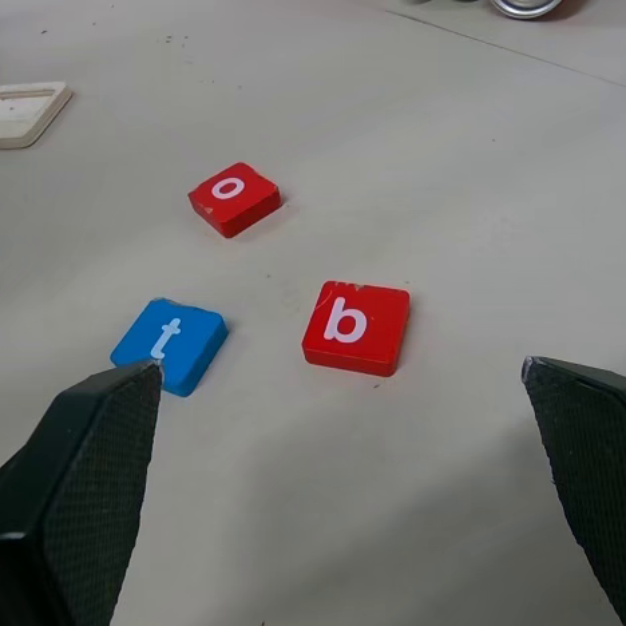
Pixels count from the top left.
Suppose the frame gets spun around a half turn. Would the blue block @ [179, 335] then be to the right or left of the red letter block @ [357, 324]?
right
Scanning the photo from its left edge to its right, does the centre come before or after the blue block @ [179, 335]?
after
